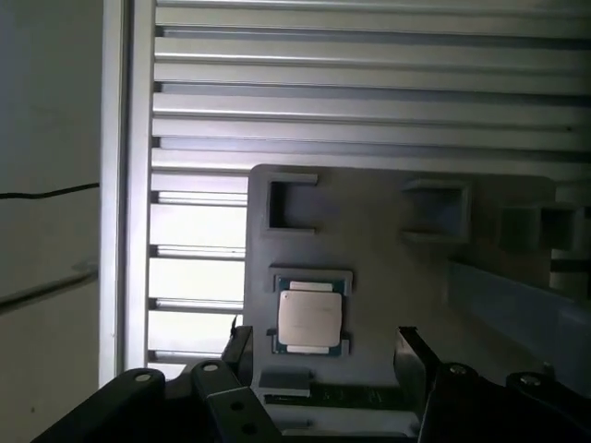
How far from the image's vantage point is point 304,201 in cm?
25.8

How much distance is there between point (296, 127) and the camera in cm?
26.3

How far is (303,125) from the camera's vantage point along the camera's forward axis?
26.3cm

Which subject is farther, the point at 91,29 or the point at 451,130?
the point at 91,29

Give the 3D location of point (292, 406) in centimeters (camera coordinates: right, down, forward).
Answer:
(-0.3, 13.1, 26.3)

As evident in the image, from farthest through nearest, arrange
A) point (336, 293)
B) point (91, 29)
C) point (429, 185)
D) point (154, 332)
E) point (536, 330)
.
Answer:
point (91, 29) → point (154, 332) → point (336, 293) → point (429, 185) → point (536, 330)

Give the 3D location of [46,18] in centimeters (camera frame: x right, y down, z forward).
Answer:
(-75.7, -62.8, 109.6)

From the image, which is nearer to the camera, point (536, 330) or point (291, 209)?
point (536, 330)

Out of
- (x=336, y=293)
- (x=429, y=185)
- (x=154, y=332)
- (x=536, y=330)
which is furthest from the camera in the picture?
(x=154, y=332)

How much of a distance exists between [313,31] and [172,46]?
103 mm

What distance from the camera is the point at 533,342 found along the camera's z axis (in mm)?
155

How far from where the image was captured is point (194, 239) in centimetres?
26.8

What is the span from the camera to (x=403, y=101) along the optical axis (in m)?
0.261

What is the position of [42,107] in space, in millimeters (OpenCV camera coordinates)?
(-780, -364, 1107)

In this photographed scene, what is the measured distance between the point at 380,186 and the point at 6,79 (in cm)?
133.9

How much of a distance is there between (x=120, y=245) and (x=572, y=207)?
0.303 meters

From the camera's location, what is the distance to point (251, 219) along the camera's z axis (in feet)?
0.853

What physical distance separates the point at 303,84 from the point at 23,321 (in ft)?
4.265

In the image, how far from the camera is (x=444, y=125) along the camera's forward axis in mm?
261

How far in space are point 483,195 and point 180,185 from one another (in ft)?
0.713

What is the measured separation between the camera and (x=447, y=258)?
0.847 feet

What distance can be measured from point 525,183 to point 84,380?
133.0 cm
